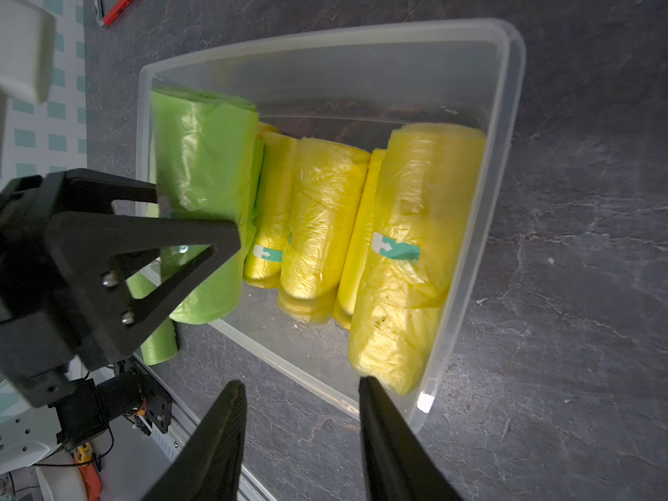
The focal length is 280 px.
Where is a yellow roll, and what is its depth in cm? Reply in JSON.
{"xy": [363, 226], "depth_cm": 20.4}
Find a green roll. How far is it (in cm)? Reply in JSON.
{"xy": [204, 124], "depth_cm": 13.5}
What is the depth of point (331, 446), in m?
0.296
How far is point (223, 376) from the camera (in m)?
0.392
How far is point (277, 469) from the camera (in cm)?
34.7
